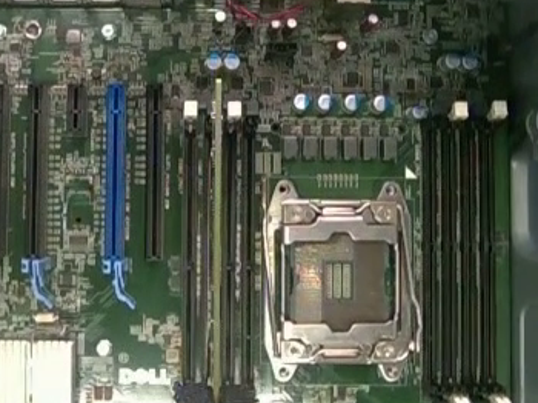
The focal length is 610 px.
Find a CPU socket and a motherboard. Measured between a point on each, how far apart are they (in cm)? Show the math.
CPU socket: at (342, 302), depth ≈ 31.3 cm
Motherboard: at (157, 200), depth ≈ 31.7 cm
Difference in the image plane ≈ 10.9 cm
Depth difference = 31.7 - 31.3 = 0.4 cm
Straight-line distance = √(difference in the image plane² + depth difference²) = √(10.9² + 0.4²) = 10.9 cm
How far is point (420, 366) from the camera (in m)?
0.31
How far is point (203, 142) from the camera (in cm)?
31.8
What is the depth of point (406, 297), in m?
0.31
